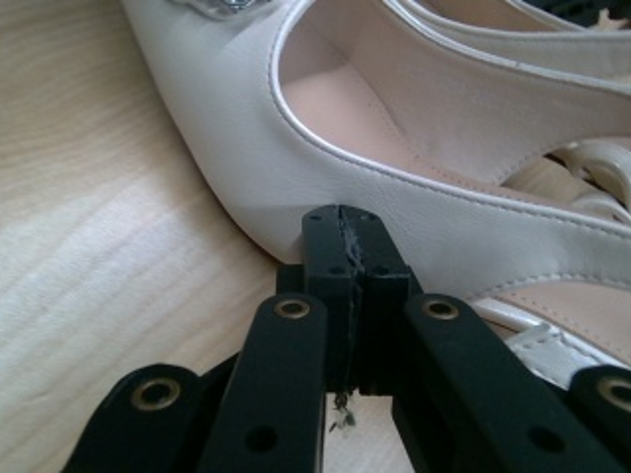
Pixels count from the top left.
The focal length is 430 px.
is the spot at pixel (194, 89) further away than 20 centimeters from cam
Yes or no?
No.

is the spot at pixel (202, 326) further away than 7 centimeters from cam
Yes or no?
Yes.

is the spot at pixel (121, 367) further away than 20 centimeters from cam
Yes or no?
No.

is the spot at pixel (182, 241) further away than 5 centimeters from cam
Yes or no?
Yes.

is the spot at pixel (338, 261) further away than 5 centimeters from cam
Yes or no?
Yes.

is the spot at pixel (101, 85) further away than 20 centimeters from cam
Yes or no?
No.

